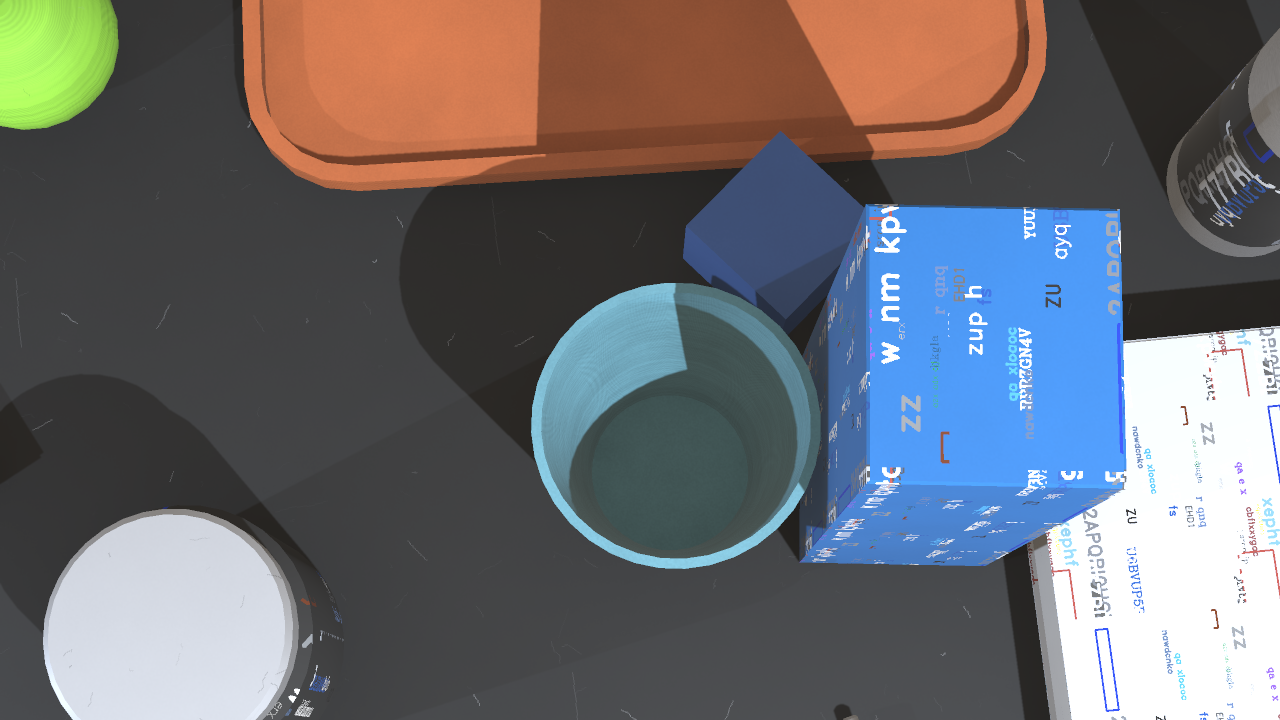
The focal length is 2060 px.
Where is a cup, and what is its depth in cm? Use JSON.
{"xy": [675, 425], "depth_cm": 72.3}
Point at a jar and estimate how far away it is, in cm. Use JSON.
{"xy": [192, 623], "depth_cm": 61.8}
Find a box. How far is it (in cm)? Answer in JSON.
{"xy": [965, 383], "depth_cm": 51.4}
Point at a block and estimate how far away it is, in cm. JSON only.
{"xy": [775, 233], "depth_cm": 69.2}
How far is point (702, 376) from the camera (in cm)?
69.7
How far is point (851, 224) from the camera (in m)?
0.693
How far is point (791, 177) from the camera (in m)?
0.696
